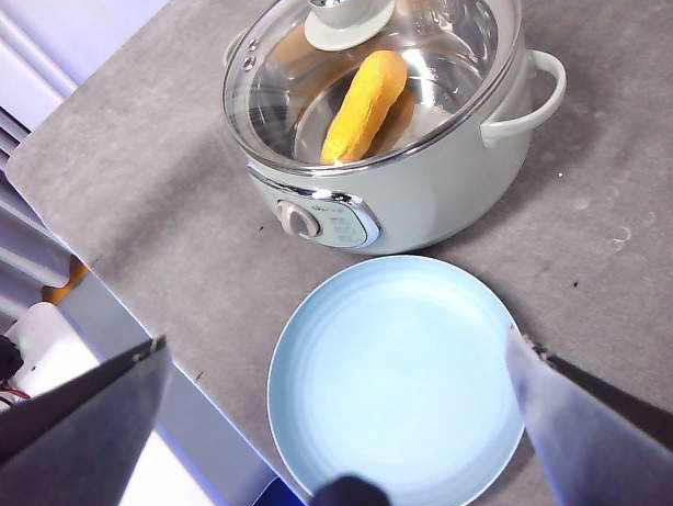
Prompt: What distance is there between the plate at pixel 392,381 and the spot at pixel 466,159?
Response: 17.8cm.

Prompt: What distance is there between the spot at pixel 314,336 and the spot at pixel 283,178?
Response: 14.2cm.

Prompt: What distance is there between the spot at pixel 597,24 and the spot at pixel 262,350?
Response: 45.9cm.

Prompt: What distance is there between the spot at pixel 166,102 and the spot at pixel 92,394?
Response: 67.3cm.

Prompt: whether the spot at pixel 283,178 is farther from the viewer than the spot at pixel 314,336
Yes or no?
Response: No.

